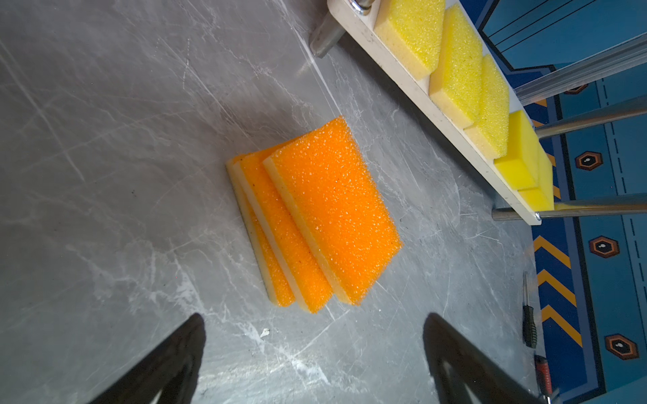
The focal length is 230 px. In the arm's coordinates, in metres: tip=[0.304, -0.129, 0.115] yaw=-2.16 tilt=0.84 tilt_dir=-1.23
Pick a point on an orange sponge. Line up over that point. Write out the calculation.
Orange sponge: at (279, 292)
Spot straight below the gripper: (239, 288)
Error right in the picture ≈ 0.025 m
Error up in the picture ≈ -0.003 m
Picture right, in the arm's axes = (cos(yaw), sin(yaw)) = (cos(-2.16), sin(-2.16)) = (-0.556, -0.831)
Picture up, in the arm's axes = (-sin(yaw), cos(yaw)) = (0.831, -0.556)
Move = error right × picture right + error up × picture up = 0.025 × (-0.556, -0.831) + (-0.003) × (0.831, -0.556) = (-0.016, -0.019) m
Target = tip + move = (0.304, -0.129) + (-0.016, -0.019) = (0.288, -0.148) m
Distance to move = √((-0.016)² + (-0.019)²) = 0.025 m
Lined up already (within 0.02 m)? 0.025 ≥ 0.02, so no
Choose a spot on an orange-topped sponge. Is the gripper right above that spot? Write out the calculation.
Orange-topped sponge: at (317, 171)
Spot straight below the gripper: (239, 288)
Error right in the picture ≈ 0.030 m
Error up in the picture ≈ 0.078 m
Picture right, in the arm's axes = (cos(yaw), sin(yaw)) = (cos(-2.16), sin(-2.16)) = (-0.556, -0.831)
Picture up, in the arm's axes = (-sin(yaw), cos(yaw)) = (0.831, -0.556)
Move = error right × picture right + error up × picture up = 0.030 × (-0.556, -0.831) + 0.078 × (0.831, -0.556) = (0.048, -0.068) m
Target = tip + move = (0.304, -0.129) + (0.048, -0.068) = (0.352, -0.197) m
Distance to move = √(0.048² + (-0.068)²) = 0.083 m
Lined up (within 0.02 m)? 0.083 ≥ 0.02, so no
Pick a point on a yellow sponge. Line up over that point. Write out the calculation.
Yellow sponge: at (407, 28)
Spot straight below the gripper: (239, 288)
Error right in the picture ≈ 0.111 m
Error up in the picture ≈ 0.208 m
Picture right, in the arm's axes = (cos(yaw), sin(yaw)) = (cos(-2.16), sin(-2.16)) = (-0.556, -0.831)
Picture up, in the arm's axes = (-sin(yaw), cos(yaw)) = (0.831, -0.556)
Move = error right × picture right + error up × picture up = 0.111 × (-0.556, -0.831) + 0.208 × (0.831, -0.556) = (0.111, -0.208) m
Target = tip + move = (0.304, -0.129) + (0.111, -0.208) = (0.415, -0.337) m
Distance to move = √(0.111² + (-0.208)²) = 0.236 m
Lined up already (within 0.02 m)? 0.236 ≥ 0.02, so no
